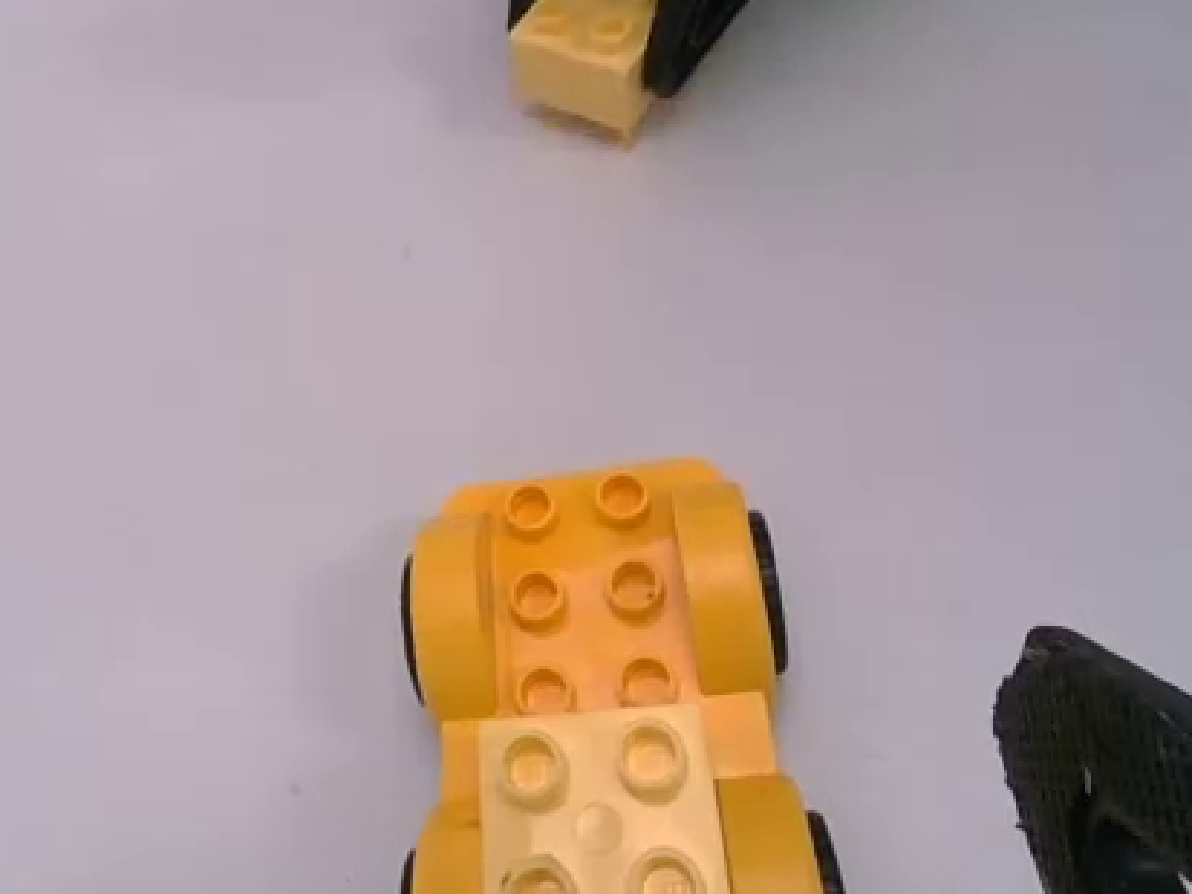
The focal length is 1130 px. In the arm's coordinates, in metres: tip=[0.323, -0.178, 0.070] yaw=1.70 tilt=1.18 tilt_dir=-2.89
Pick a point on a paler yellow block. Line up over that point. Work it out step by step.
Paler yellow block: pixel (601, 829)
Spot straight below the gripper: (607, 874)
Gap right in the image: about 0.000 m
Gap up in the image: about 0.005 m
Image right, in the arm's axes = (cos(yaw), sin(yaw)) = (cos(1.70), sin(1.70)) = (-0.129, 0.992)
Image up, in the arm's axes = (-sin(yaw), cos(yaw)) = (-0.992, -0.129)
Move = gap right * image right + gap up * image up = 0.000 * (-0.129, 0.992) + 0.005 * (-0.992, -0.129) = (-0.005, -0.001) m
Target = tip + move = (0.323, -0.178) + (-0.005, -0.001) = (0.318, -0.179) m
Distance to move = sqrt((-0.005)^2 + (-0.001)^2) = 0.005 m
Lined up before moving (within 0.02 m)? 0.005 < 0.02, so yes
